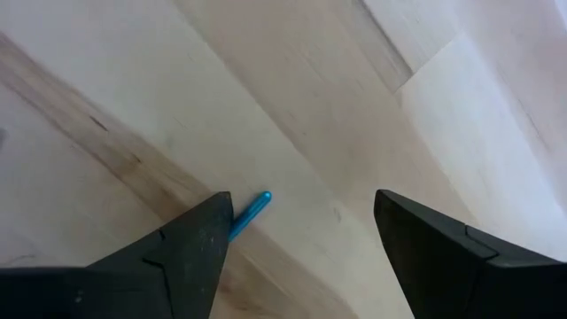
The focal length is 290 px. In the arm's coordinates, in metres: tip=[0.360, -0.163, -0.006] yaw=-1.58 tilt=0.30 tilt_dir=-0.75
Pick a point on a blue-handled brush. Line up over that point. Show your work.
Blue-handled brush: pixel (252, 211)
Where the gripper would land: (307, 205)
Error right in the picture ≈ -0.022 m
Error up in the picture ≈ 0.000 m
Picture right, in the arm's axes = (cos(yaw), sin(yaw)) = (cos(-1.58), sin(-1.58)) = (-0.009, -1.000)
Picture up, in the arm's axes = (-sin(yaw), cos(yaw)) = (1.000, -0.009)
Move = error right · picture right + error up · picture up = -0.022 · (-0.009, -1.000) + 0.000 · (1.000, -0.009) = (0.000, 0.022) m
Goal = tip + move = (0.360, -0.163) + (0.000, 0.022) = (0.360, -0.141) m
Distance to move = √(0.000² + 0.022²) = 0.022 m
Lined up before the move (within 0.02 m)? 0.022 ≥ 0.02, so no
